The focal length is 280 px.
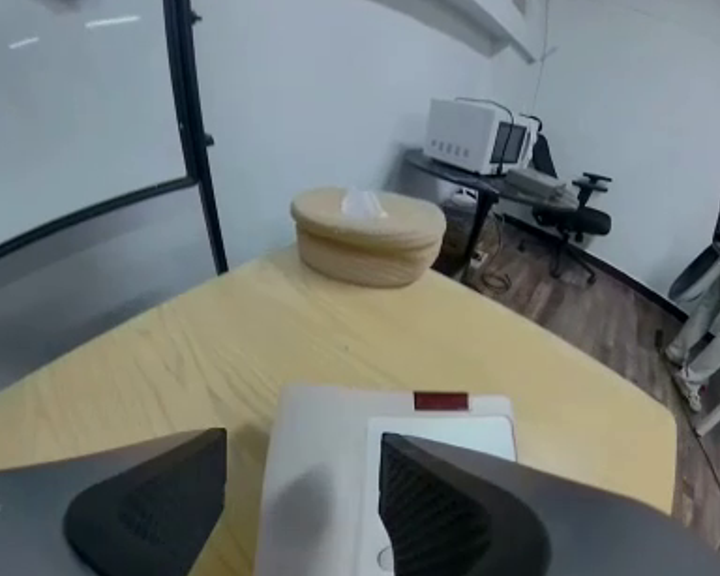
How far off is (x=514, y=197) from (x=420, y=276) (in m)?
0.74

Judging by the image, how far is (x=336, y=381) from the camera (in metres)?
0.27

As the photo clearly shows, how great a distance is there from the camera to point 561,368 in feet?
1.02

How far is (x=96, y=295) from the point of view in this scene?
580 mm

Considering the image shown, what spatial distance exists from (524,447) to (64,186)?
0.65 meters

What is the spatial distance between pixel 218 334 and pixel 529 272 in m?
2.34

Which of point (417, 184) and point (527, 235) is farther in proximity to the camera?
point (527, 235)

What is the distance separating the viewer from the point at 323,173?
3.487ft

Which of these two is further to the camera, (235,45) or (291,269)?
(235,45)

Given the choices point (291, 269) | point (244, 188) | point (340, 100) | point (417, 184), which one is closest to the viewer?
point (291, 269)

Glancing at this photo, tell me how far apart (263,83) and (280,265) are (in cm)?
67.4

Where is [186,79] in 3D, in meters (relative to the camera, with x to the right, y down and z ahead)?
(-0.252, -0.331, 0.335)

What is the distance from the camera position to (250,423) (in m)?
0.22

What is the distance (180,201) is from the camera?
0.68 meters

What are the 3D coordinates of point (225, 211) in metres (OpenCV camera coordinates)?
(-0.419, -0.253, 0.827)

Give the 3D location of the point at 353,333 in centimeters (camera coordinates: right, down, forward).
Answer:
(-0.7, 5.1, 32.1)

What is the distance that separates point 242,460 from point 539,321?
194.1 centimetres

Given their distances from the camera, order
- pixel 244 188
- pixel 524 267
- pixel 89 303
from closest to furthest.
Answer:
pixel 89 303 → pixel 244 188 → pixel 524 267

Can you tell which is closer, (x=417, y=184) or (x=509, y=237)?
(x=417, y=184)

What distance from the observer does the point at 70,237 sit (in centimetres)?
47.6

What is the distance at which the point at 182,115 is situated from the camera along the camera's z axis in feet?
1.19

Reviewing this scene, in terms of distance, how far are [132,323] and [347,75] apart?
3.525 feet

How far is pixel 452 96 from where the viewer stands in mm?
1473
